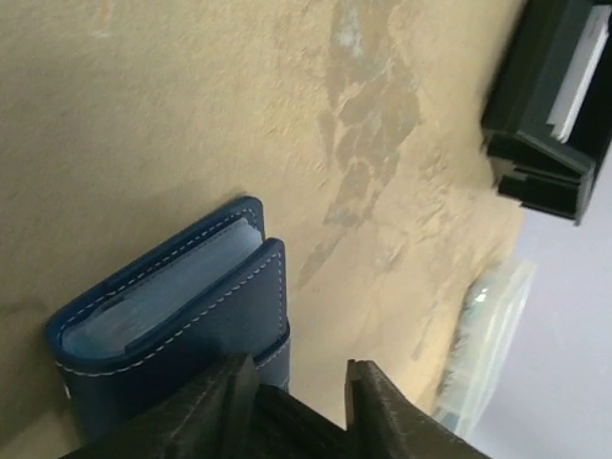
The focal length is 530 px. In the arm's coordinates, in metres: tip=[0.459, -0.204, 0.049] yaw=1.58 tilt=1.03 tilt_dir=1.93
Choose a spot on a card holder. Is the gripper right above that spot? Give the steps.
Card holder: at (190, 306)
Where the gripper would land: (244, 344)
Gap right in the picture ≈ -0.016 m
Gap up in the picture ≈ 0.021 m
Picture right, in the arm's axes = (cos(yaw), sin(yaw)) = (cos(1.58), sin(1.58)) = (-0.009, 1.000)
Picture up, in the arm's axes = (-sin(yaw), cos(yaw)) = (-1.000, -0.009)
Move = gap right × picture right + gap up × picture up = -0.016 × (-0.009, 1.000) + 0.021 × (-1.000, -0.009) = (-0.021, -0.016) m
New position = tip + move = (0.459, -0.204) + (-0.021, -0.016) = (0.438, -0.220) m
Length of the move = √((-0.021)² + (-0.016)²) = 0.026 m
Lined up (within 0.02 m)? 0.026 ≥ 0.02, so no
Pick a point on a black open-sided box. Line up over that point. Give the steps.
Black open-sided box: at (513, 140)
Where the gripper would land: (244, 344)
Gap right in the picture ≈ 0.278 m
Gap up in the picture ≈ -0.006 m (measured parallel to the ground, though from here the point appears above the landing spot)
Picture right, in the arm's axes = (cos(yaw), sin(yaw)) = (cos(1.58), sin(1.58)) = (-0.009, 1.000)
Picture up, in the arm's axes = (-sin(yaw), cos(yaw)) = (-1.000, -0.009)
Move = gap right × picture right + gap up × picture up = 0.278 × (-0.009, 1.000) + (-0.006) × (-1.000, -0.009) = (0.003, 0.278) m
New position = tip + move = (0.459, -0.204) + (0.003, 0.278) = (0.462, 0.074) m
Length of the move = √(0.003² + 0.278²) = 0.278 m
Lined up before moving (within 0.02 m)? 0.278 ≥ 0.02, so no
